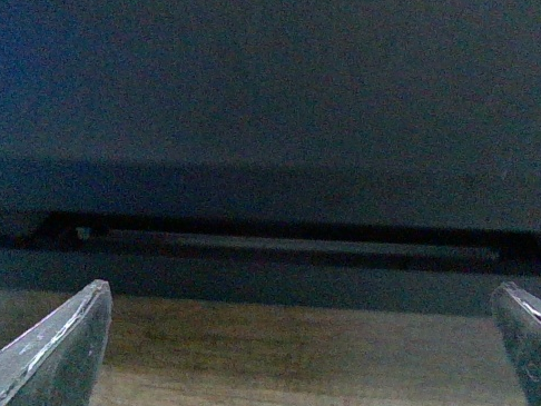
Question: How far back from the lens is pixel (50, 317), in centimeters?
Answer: 8.4

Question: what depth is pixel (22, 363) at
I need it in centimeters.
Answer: 7.1

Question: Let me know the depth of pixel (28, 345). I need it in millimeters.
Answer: 76

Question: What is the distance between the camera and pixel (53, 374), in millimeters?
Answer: 77

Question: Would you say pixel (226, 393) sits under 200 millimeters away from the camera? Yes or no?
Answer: no

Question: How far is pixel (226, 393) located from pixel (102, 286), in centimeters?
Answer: 29.1

